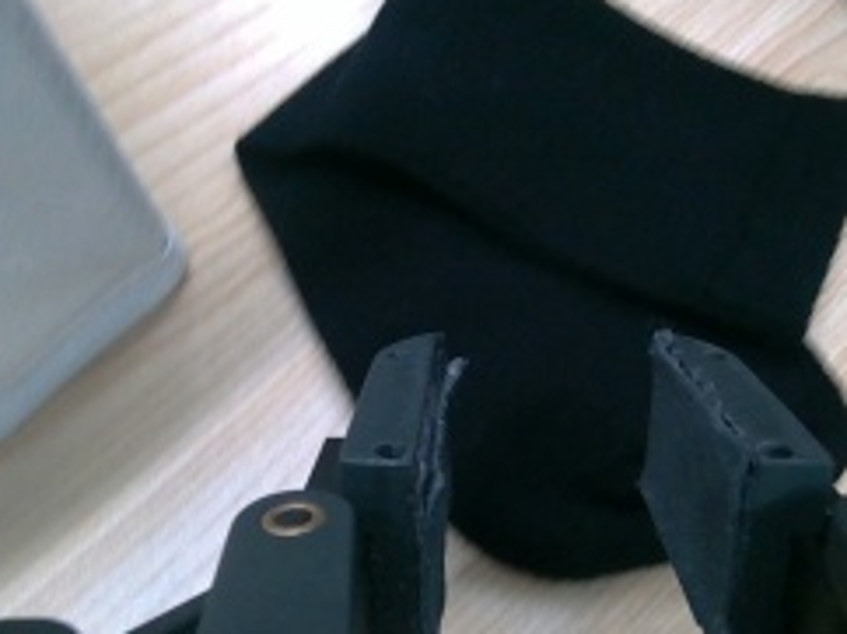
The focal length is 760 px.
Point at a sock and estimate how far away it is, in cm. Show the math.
Location: (544, 190)
Edge pixels: (262, 122), (844, 407)
Size in pixels = √((844 − 262)² + (407 − 122)²) = 648 px
Real size ≈ 13.8 cm
Depth = focal length × real size / size in pixels = 760 × 13.8 / 648 = 16.2 cm
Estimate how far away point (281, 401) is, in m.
0.150
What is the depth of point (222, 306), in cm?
15.9
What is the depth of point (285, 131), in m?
0.170
